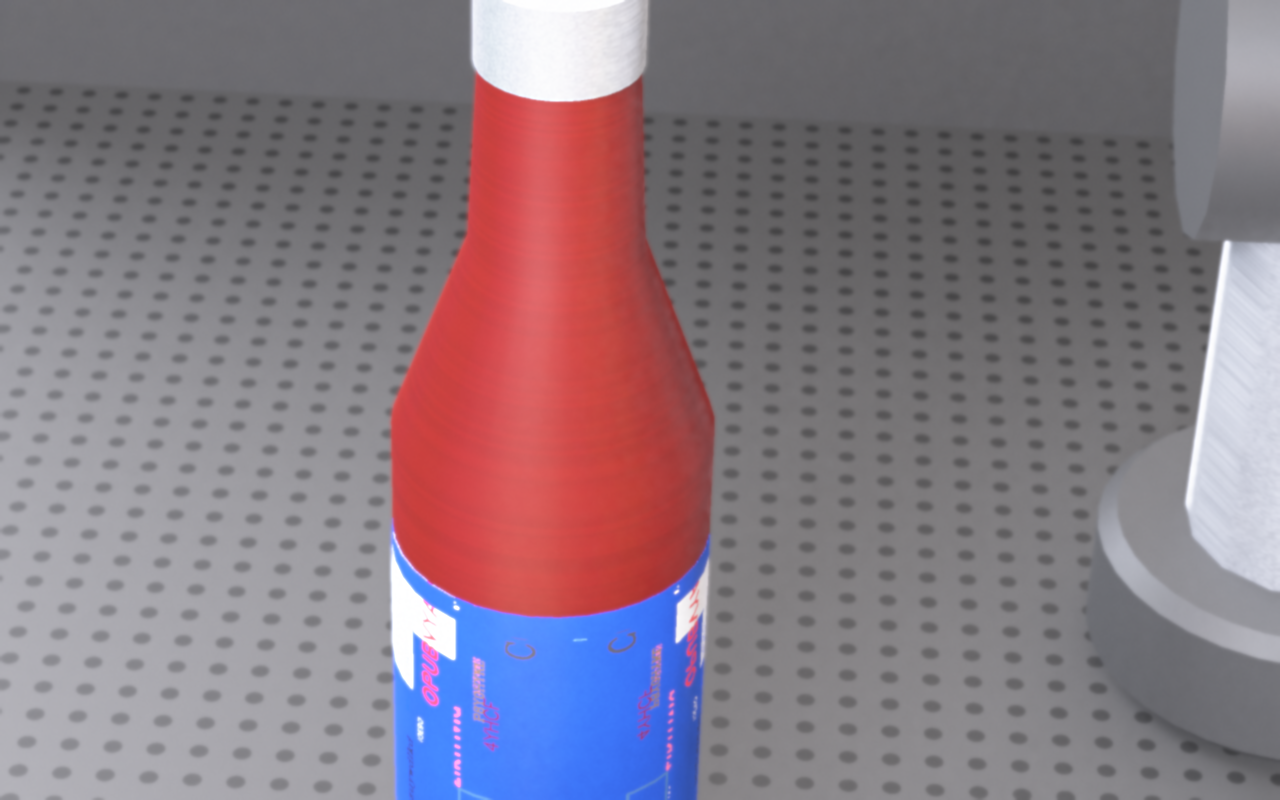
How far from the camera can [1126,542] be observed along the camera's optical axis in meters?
0.774

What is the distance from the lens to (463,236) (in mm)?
939

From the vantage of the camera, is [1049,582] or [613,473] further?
[1049,582]

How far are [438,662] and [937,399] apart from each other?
0.278m

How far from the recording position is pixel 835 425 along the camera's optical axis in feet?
2.853

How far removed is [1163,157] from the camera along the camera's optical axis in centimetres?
98.6

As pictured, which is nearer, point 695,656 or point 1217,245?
point 695,656

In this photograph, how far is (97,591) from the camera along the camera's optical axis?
804mm

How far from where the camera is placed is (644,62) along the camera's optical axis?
581 millimetres

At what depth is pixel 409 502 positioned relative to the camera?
0.620 m

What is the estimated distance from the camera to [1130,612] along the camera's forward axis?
768 mm

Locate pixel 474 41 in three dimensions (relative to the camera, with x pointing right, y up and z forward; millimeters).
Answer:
(-28, 61, 578)

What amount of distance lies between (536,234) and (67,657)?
0.244 m

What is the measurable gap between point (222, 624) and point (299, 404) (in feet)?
0.300

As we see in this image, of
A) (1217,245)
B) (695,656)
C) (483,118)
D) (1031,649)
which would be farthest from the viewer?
(1217,245)

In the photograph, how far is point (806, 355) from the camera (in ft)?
2.938

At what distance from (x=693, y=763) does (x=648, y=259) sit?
0.113 meters

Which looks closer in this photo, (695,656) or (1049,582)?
(695,656)

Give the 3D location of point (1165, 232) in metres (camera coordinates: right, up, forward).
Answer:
(0.147, 0.047, 0.952)

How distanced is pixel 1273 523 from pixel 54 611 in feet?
0.927

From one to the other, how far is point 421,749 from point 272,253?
305 mm

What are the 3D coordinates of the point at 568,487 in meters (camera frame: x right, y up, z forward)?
(-0.013, -0.016, 0.602)

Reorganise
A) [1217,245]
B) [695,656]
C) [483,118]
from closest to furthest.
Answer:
[483,118]
[695,656]
[1217,245]
